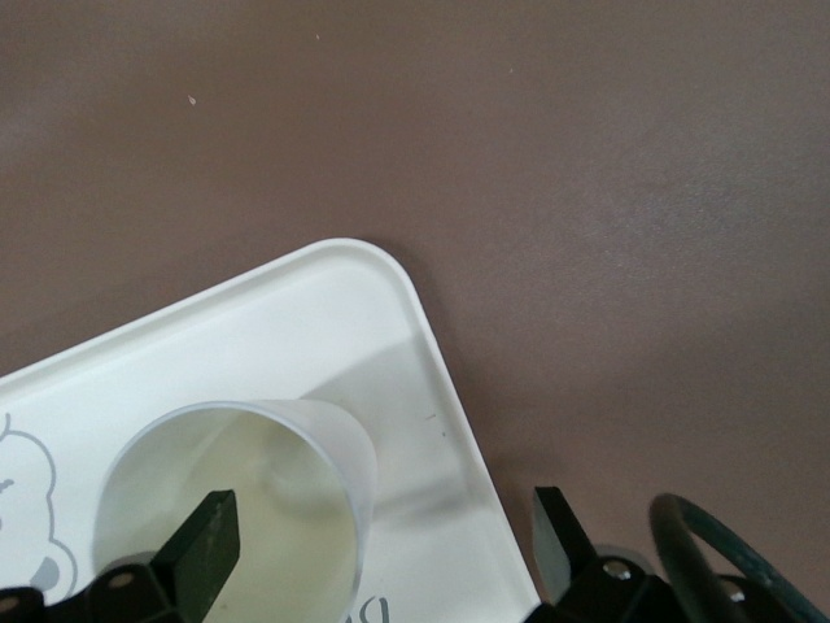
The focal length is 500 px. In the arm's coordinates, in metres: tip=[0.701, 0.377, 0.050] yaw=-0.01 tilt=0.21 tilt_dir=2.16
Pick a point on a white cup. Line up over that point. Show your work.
White cup: pixel (298, 464)
Spot straight below the gripper: (405, 460)
Error right in the image ≈ -0.046 m
Error up in the image ≈ -0.001 m
Image right, in the arm's axes = (cos(yaw), sin(yaw)) = (cos(-0.01), sin(-0.01)) = (1.000, -0.010)
Image up, in the arm's axes = (-sin(yaw), cos(yaw)) = (0.010, 1.000)
Move = error right · image right + error up · image up = -0.046 · (1.000, -0.010) + (-0.001) · (0.010, 1.000) = (-0.046, -0.001) m
Goal = tip + move = (0.701, 0.377) + (-0.046, -0.001) = (0.655, 0.376) m
Distance to move = √((-0.046)² + (-0.001)²) = 0.046 m
Already lined up (within 0.02 m)? 0.046 ≥ 0.02, so no
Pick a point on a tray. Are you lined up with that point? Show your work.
Tray: pixel (327, 323)
Spot straight below the gripper: (405, 460)
Error right in the image ≈ -0.034 m
Error up in the image ≈ 0.059 m
Image right, in the arm's axes = (cos(yaw), sin(yaw)) = (cos(-0.01), sin(-0.01)) = (1.000, -0.010)
Image up, in the arm's axes = (-sin(yaw), cos(yaw)) = (0.010, 1.000)
Move = error right · image right + error up · image up = -0.034 · (1.000, -0.010) + 0.059 · (0.010, 1.000) = (-0.033, 0.059) m
Goal = tip + move = (0.701, 0.377) + (-0.033, 0.059) = (0.668, 0.436) m
Distance to move = √((-0.033)² + 0.059²) = 0.068 m
Lined up (within 0.02 m)? 0.068 ≥ 0.02, so no
